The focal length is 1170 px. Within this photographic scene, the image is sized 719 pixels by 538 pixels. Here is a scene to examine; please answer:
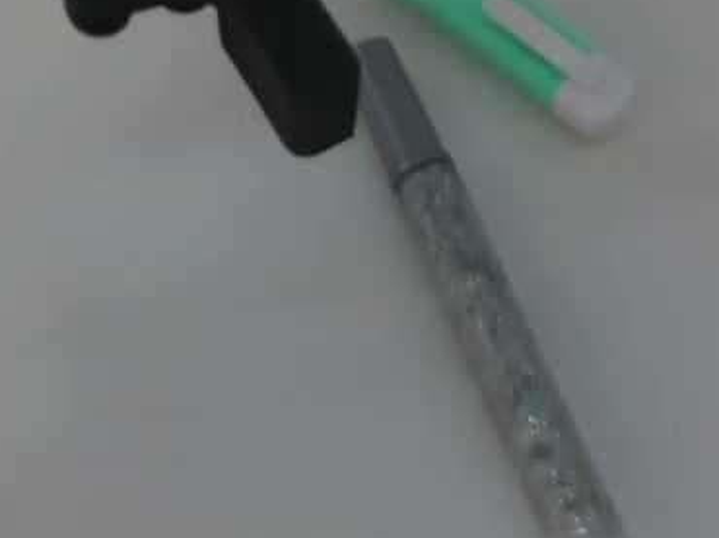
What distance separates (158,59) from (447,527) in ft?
0.395

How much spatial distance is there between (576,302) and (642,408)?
25mm

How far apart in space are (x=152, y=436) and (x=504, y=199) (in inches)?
3.42

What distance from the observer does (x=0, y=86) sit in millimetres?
262

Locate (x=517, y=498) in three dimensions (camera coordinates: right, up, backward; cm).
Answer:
(3.0, -4.4, -22.4)

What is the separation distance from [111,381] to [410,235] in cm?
6.7

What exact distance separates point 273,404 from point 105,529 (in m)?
0.039

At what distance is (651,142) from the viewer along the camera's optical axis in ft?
0.819

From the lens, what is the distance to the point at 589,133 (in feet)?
0.818

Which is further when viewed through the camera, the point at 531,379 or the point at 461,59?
the point at 461,59

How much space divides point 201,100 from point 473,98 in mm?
59

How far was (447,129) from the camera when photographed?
9.97 inches

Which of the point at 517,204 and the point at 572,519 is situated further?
the point at 517,204

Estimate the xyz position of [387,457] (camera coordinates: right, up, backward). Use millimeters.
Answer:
(5, -37, -228)

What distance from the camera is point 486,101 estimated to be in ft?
0.837

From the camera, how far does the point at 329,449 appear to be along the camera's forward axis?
229mm

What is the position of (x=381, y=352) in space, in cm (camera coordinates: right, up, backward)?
(0.4, -1.7, -23.6)

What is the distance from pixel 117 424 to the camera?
0.233m

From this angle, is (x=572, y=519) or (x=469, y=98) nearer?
(x=572, y=519)

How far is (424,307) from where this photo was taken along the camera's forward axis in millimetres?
239

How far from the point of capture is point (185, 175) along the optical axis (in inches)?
9.93
